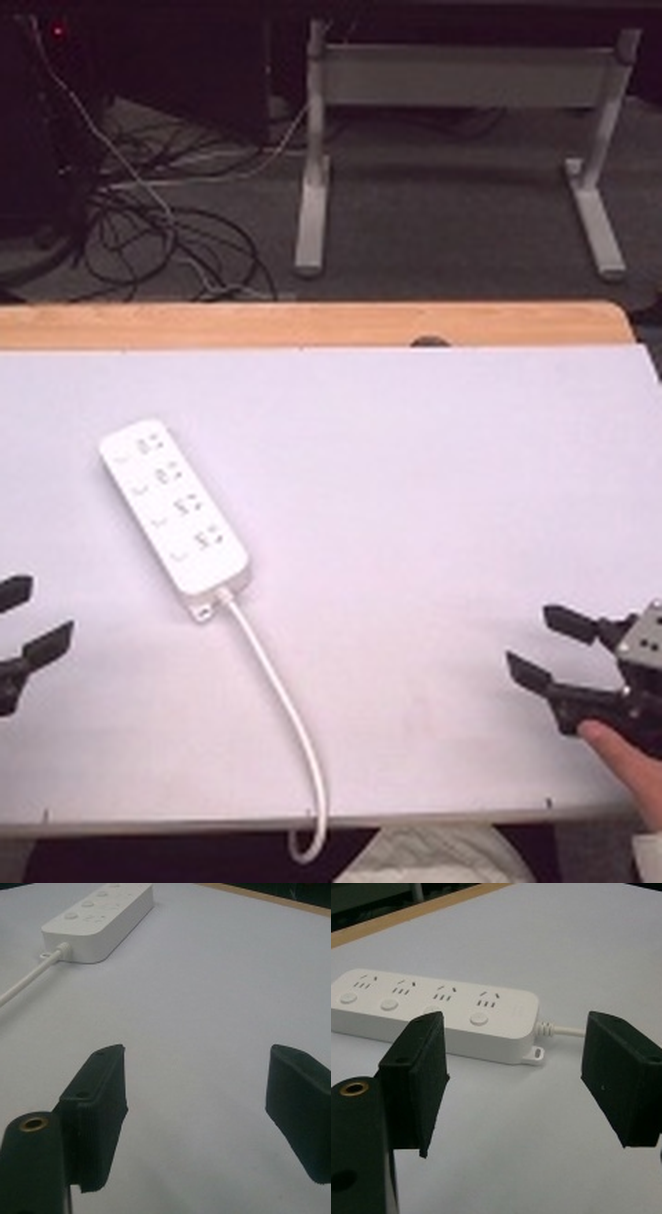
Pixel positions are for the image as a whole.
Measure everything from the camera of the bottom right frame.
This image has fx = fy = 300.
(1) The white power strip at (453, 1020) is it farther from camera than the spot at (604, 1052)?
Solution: yes
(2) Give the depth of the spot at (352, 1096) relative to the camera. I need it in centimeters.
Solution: 7.2 cm from the camera.
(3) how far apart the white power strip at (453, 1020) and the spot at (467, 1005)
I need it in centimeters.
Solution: Approximately 2.3 cm.
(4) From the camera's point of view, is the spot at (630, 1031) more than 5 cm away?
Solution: yes
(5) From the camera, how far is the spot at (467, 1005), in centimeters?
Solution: The camera is 26.8 cm from the spot at (467, 1005).
